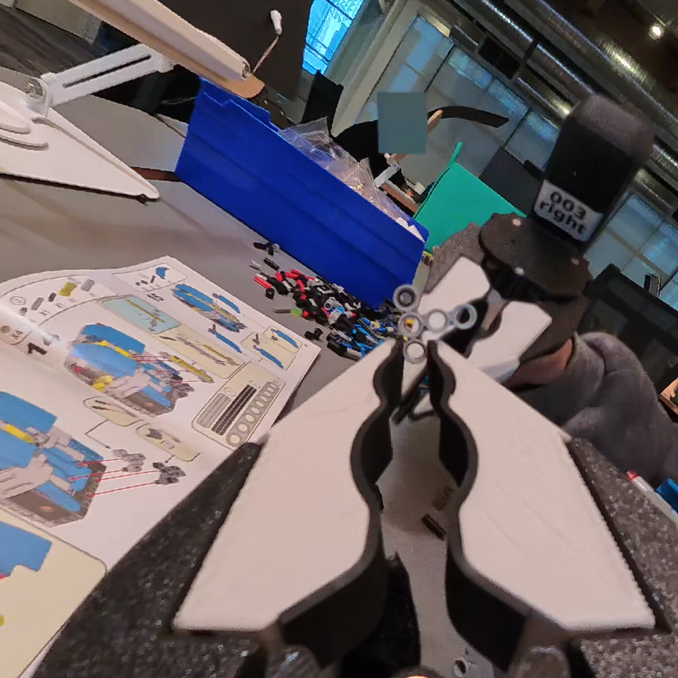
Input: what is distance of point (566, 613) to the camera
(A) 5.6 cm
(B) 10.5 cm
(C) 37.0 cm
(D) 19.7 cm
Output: A
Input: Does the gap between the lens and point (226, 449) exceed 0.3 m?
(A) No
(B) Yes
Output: A
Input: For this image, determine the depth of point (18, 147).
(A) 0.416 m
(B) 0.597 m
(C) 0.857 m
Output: A
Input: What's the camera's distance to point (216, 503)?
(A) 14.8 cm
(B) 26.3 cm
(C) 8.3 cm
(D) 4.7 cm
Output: C
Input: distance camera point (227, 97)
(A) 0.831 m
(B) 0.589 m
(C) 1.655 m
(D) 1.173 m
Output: B
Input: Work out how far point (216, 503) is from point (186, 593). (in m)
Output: 0.017 m
